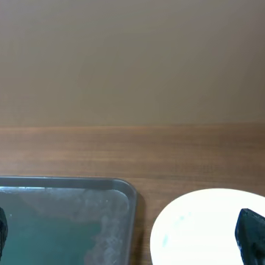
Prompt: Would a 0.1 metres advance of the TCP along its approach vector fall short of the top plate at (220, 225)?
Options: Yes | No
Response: Yes

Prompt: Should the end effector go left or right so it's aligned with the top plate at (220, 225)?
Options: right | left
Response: right

